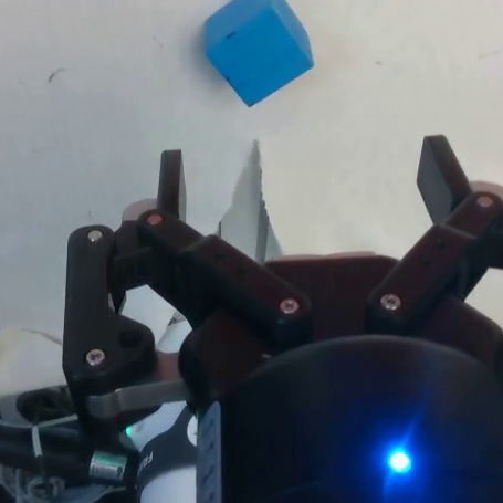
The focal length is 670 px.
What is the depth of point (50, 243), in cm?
58.5
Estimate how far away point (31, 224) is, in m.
0.571
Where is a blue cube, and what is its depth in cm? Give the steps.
Pixel: (259, 46)
Opposite edges: (228, 2), (284, 85)
Size in the image = √((284 − 228)² + (85 − 2)²) = 100 px
Real size ≈ 6.5 cm
Depth = focal length × real size / size in the image = 670 × 6.5 / 100 = 43.5 cm
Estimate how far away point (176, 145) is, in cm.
51.2
